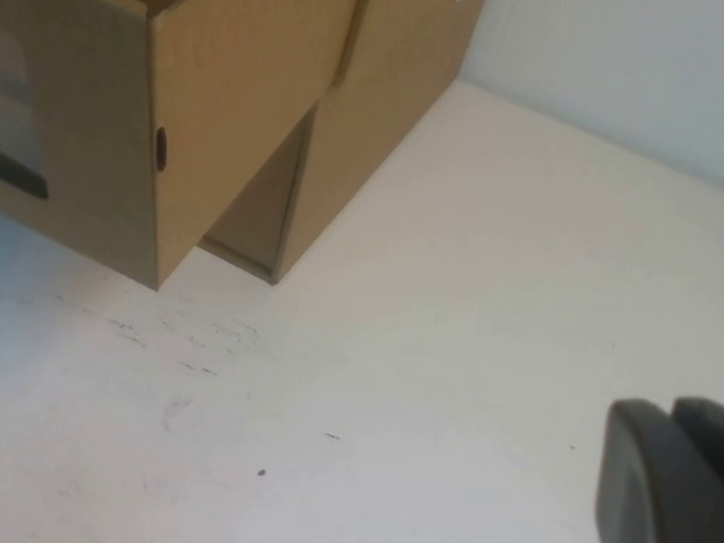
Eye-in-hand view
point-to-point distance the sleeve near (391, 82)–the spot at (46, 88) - 29.6 centimetres
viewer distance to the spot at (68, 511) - 38.7 centimetres
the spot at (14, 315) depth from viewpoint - 46.7 centimetres
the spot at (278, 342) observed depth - 49.6 centimetres
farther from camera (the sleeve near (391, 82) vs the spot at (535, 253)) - the spot at (535, 253)
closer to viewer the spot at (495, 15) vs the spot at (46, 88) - the spot at (46, 88)
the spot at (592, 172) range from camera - 71.9 centimetres
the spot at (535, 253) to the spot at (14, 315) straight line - 35.6 centimetres
